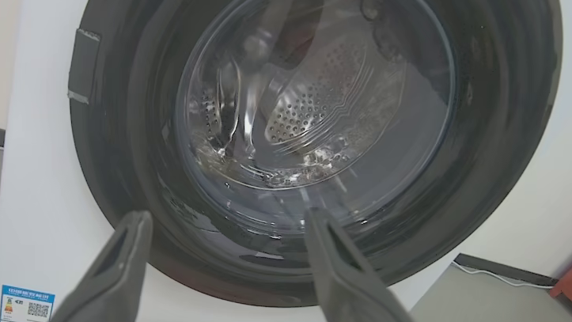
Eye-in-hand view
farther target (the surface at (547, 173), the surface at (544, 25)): The surface at (547, 173)
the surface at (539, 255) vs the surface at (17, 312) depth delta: 808mm
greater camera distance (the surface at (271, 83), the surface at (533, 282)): The surface at (533, 282)
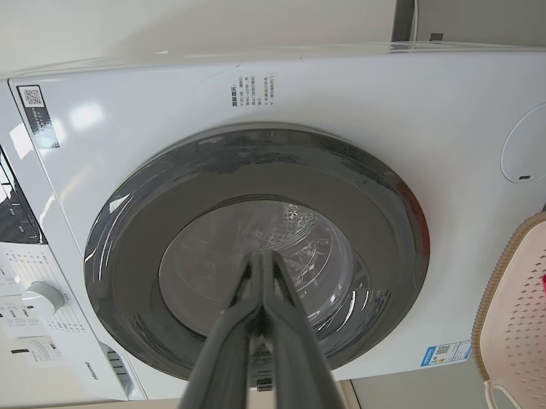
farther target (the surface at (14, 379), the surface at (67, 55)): The surface at (14, 379)
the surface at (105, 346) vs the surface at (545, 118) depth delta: 89mm
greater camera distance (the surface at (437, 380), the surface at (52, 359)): The surface at (52, 359)
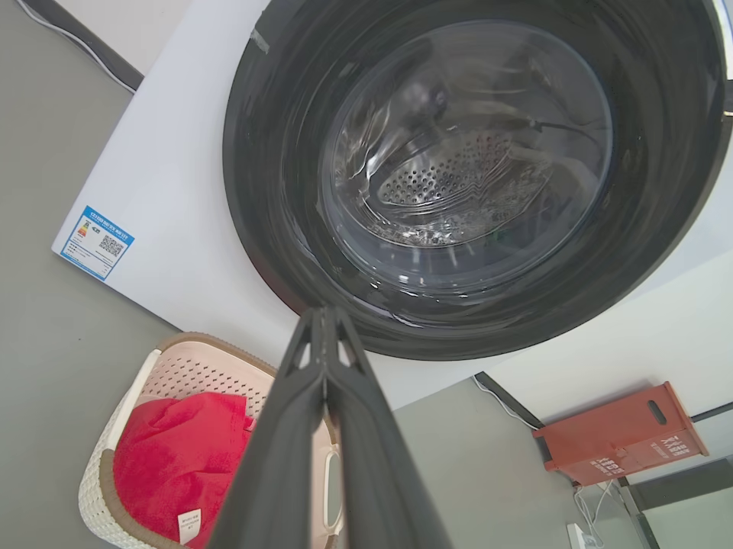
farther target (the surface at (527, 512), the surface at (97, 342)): The surface at (527, 512)
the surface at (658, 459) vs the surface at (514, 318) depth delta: 810mm
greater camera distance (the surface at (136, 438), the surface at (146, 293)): The surface at (146, 293)
